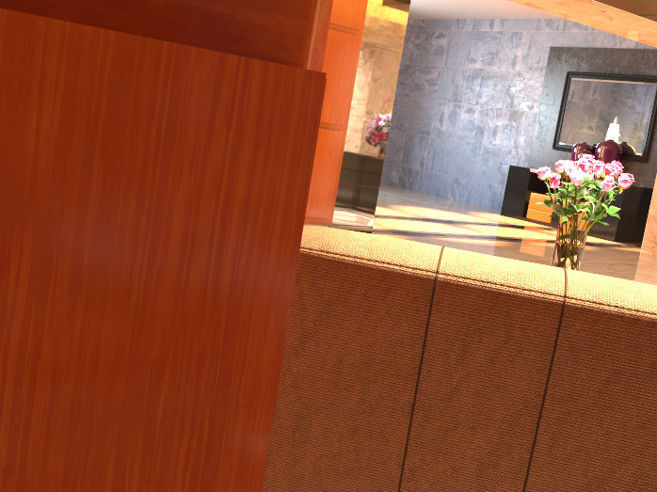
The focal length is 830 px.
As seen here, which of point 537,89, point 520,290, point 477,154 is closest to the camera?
point 520,290

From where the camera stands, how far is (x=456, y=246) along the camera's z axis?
902 centimetres

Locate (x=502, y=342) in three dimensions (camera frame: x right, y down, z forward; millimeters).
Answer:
(201, 112, 982)

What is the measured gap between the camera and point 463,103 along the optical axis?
1611cm

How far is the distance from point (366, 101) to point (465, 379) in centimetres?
633

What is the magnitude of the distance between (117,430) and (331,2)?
27 centimetres

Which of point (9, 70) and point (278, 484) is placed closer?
point (9, 70)

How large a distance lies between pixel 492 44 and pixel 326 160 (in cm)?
963

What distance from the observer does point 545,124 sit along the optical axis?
47.9 ft

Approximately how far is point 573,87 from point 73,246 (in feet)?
48.0

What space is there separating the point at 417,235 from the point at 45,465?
9140 mm

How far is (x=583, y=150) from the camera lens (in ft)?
44.1

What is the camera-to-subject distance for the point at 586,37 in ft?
46.1

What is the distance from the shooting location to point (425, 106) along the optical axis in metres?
16.9

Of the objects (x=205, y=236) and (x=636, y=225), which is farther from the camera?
(x=636, y=225)

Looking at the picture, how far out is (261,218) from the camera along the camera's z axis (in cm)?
45

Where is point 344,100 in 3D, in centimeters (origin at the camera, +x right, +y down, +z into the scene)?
(13, -122, 697)

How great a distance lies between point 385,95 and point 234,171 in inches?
275

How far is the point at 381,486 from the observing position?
41.8 inches

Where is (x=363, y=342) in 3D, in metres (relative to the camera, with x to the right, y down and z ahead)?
(0.04, 0.12, 1.02)

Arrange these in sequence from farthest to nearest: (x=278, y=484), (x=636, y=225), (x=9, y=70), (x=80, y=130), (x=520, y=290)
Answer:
(x=636, y=225)
(x=278, y=484)
(x=520, y=290)
(x=80, y=130)
(x=9, y=70)

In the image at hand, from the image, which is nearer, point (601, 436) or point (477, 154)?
point (601, 436)

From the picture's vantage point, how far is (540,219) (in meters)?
13.7
